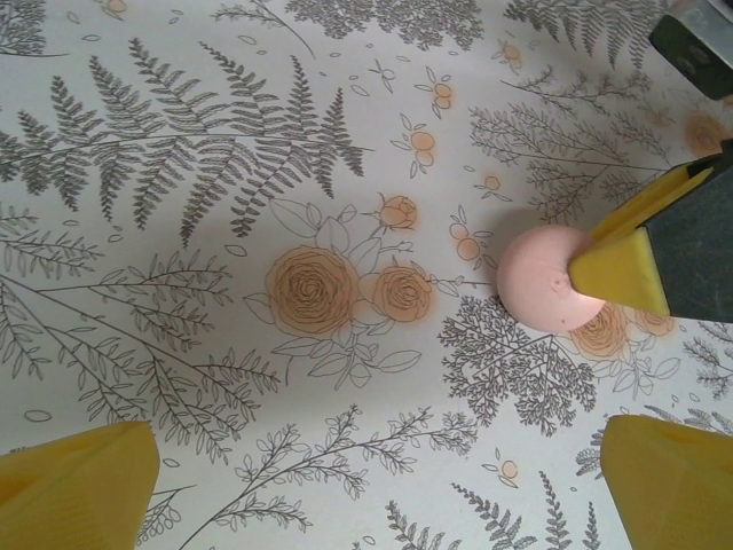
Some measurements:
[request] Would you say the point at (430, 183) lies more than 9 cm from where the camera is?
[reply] Yes.
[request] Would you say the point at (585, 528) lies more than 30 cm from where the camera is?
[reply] No.
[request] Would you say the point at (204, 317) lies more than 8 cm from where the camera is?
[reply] Yes.
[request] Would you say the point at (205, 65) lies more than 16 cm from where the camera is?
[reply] Yes.
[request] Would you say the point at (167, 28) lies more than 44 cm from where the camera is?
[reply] No.
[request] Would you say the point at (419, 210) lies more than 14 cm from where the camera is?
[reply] Yes.
